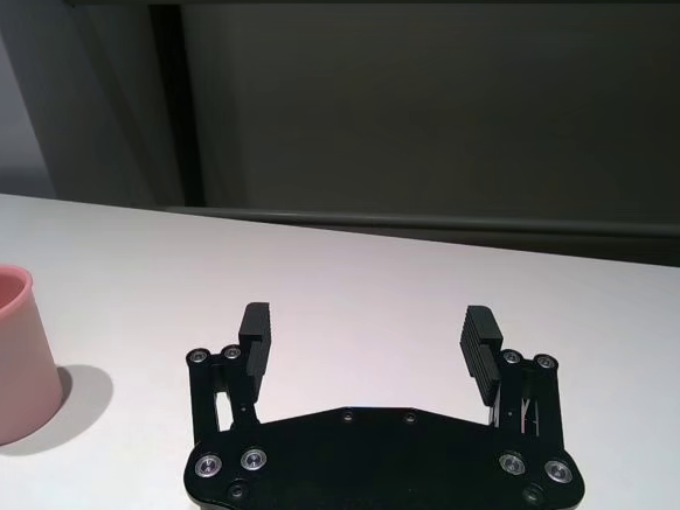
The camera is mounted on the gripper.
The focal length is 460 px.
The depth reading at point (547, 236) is 0.838 m.
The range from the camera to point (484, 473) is 0.102 m.
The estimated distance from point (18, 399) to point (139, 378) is 0.070 m.
